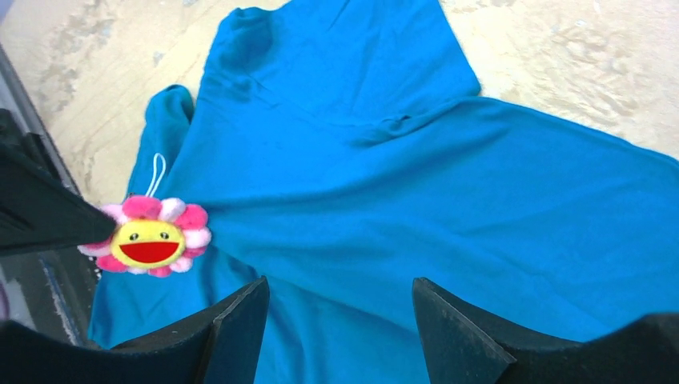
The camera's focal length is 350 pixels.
If this photo were printed as a transparency, would the brooch appear on the right or left when viewed face-up?
A: left B: right
A

Swiping the brooch toward the gripper: right or left, from the camera's view?
A: left B: right
B

